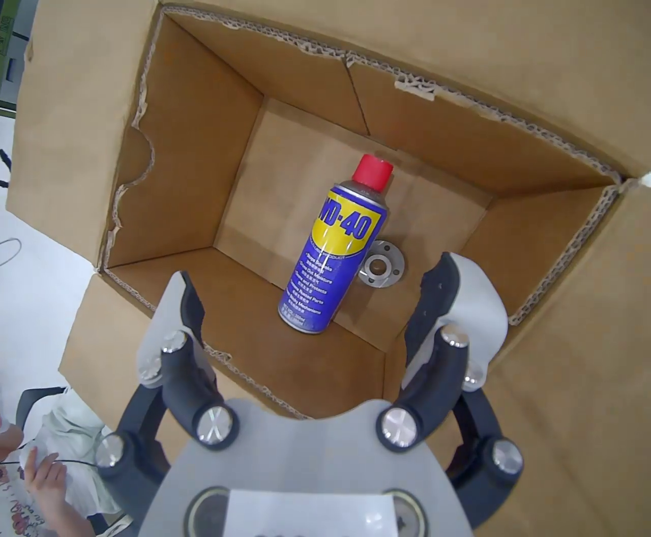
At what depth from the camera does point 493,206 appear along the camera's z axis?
0.766 ft

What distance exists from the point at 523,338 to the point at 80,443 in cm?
102.7

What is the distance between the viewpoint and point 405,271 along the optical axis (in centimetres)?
28.3

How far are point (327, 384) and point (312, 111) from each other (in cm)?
29.0

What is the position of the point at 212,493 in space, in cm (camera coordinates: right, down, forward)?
(-2.1, 4.8, 4.6)

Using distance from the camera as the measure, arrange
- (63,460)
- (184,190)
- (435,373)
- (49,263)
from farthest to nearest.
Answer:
(49,263) > (63,460) > (184,190) > (435,373)

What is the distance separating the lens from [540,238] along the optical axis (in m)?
0.135

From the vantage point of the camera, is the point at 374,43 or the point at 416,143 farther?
the point at 416,143

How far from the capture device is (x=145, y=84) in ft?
0.585

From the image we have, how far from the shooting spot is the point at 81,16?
161 millimetres

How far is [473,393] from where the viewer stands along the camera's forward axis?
7.7 centimetres

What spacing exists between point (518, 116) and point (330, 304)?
21.1 cm

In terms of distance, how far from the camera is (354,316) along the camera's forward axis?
0.314m

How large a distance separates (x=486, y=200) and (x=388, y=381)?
21.7 centimetres

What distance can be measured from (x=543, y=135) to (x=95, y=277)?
344 millimetres

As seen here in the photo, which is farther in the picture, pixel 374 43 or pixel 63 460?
pixel 63 460

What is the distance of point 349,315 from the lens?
1.040 ft

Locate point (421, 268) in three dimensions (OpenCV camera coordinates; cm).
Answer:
(12.3, 1.1, 27.6)

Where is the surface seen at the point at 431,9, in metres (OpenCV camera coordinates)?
(0.051, -0.109, 0.095)

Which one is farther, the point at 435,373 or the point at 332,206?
the point at 332,206

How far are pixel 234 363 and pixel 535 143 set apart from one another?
245mm

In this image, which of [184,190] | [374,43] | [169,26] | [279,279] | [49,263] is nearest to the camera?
[374,43]

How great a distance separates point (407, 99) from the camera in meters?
0.139
